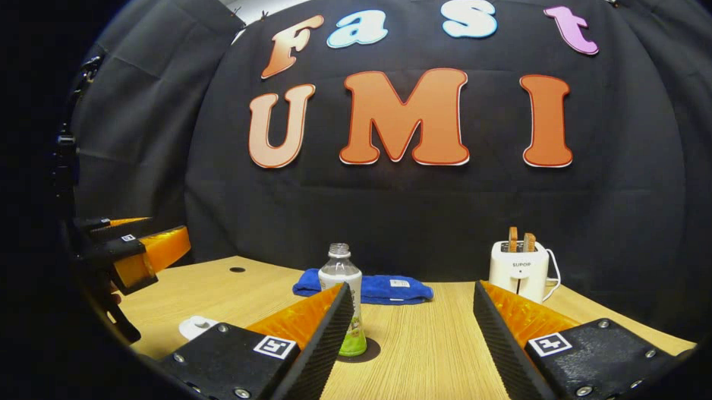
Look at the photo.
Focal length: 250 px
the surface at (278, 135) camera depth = 78.9 centimetres
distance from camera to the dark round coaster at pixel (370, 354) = 31.7 centimetres
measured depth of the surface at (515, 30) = 47.6 centimetres
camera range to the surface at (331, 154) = 71.2 centimetres
